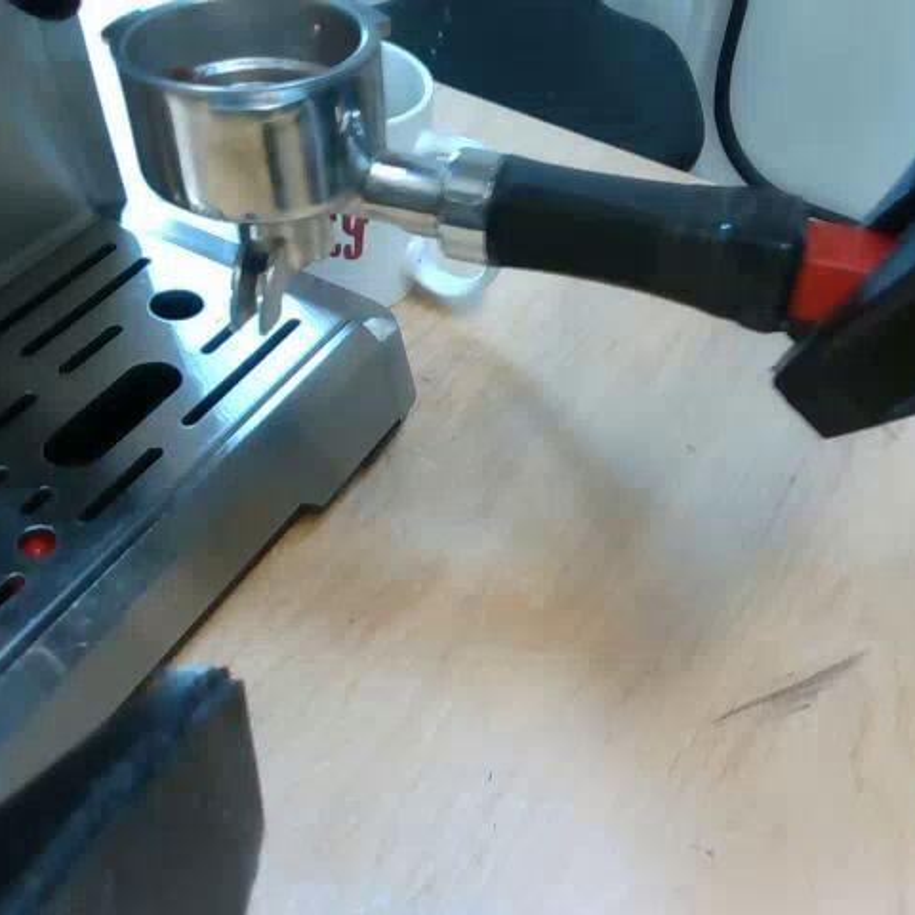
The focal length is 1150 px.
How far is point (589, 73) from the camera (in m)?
1.123
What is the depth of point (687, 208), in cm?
26.3
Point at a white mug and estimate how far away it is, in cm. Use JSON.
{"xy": [376, 262], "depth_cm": 49.9}
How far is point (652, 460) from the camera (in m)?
0.481
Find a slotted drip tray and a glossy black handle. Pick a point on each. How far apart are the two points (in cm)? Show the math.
Slotted drip tray: at (126, 447), depth ≈ 36.3 cm
Glossy black handle: at (715, 248), depth ≈ 26.0 cm
Gap in the image plane ≈ 17.5 cm
Depth gap = 36.3 - 26.0 = 10.3 cm
Straight-line distance = √(gap in the image plane² + depth gap²) = √(17.5² + 10.3²) = 20.3 cm
